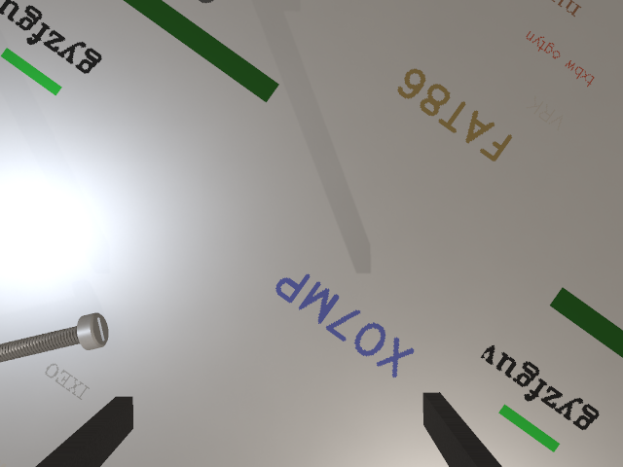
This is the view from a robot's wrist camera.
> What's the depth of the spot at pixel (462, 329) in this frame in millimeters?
208 mm
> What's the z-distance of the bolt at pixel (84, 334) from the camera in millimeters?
192 mm
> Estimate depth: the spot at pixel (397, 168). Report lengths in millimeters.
209 mm
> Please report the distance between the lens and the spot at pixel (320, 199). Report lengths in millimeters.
208 mm
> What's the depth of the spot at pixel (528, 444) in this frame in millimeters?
208 mm
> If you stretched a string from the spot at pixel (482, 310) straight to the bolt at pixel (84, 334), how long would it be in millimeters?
173 mm
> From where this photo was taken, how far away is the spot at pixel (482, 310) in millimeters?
208 mm
